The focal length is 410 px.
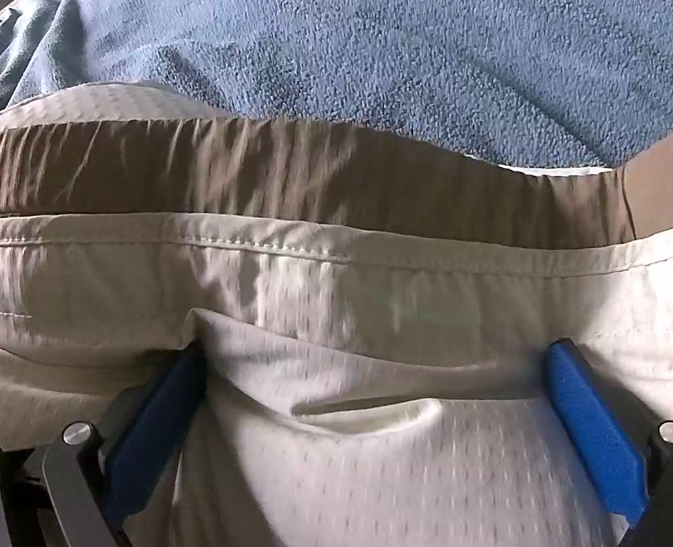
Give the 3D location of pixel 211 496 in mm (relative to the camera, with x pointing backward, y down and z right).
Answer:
(-98, 62, -36)

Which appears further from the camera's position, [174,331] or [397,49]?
[397,49]

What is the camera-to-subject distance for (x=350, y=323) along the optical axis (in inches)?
3.77

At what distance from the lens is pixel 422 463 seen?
0.284ft

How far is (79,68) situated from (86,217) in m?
0.219

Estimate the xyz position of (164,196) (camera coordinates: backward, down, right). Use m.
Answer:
(-0.101, -0.020, -0.046)

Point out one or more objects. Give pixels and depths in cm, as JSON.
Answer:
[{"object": "blanket", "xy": [445, 3], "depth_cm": 17.8}]

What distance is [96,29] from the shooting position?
0.794ft

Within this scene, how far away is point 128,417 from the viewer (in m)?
0.076

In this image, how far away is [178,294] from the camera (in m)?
0.104

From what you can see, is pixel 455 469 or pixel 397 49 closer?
pixel 455 469

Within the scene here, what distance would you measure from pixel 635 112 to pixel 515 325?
0.419 ft

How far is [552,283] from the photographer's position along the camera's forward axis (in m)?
0.106

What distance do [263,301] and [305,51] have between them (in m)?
0.147

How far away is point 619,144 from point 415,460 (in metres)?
0.155

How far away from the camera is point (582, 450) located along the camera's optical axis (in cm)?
8.1

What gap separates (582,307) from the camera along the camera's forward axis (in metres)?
0.103
